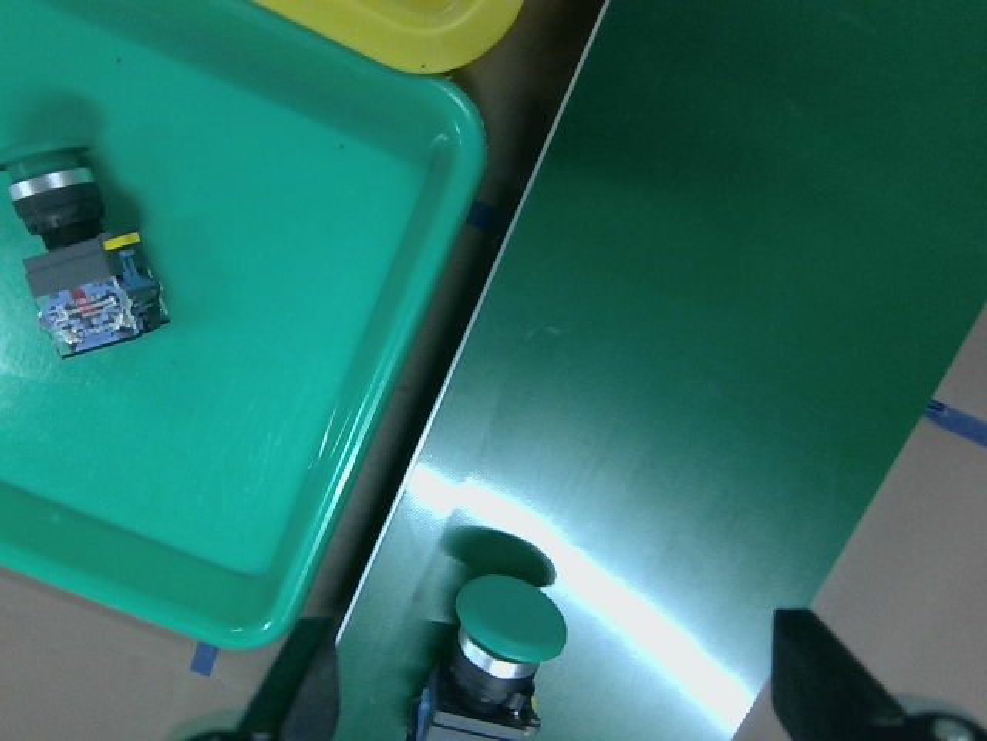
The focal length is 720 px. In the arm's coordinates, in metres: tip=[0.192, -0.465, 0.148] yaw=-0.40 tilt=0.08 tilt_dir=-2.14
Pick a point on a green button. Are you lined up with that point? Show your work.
Green button: pixel (509, 618)
Going straight down, the gripper lands at: (534, 488)
Offset right in the image: about -0.010 m
Offset up in the image: about -0.041 m
Image right, in the arm's axes = (cos(yaw), sin(yaw)) = (cos(-0.40), sin(-0.40)) = (0.921, -0.389)
Image up, in the arm's axes = (-sin(yaw), cos(yaw)) = (0.389, 0.921)
Move = offset right * image right + offset up * image up = -0.010 * (0.921, -0.389) + (-0.041) * (0.389, 0.921) = (-0.025, -0.034) m
Target = tip + move = (0.192, -0.465) + (-0.025, -0.034) = (0.167, -0.499) m
Length of the move = sqrt((-0.025)^2 + (-0.034)^2) = 0.042 m
Lined up (within 0.02 m)? 0.042 >= 0.02, so no
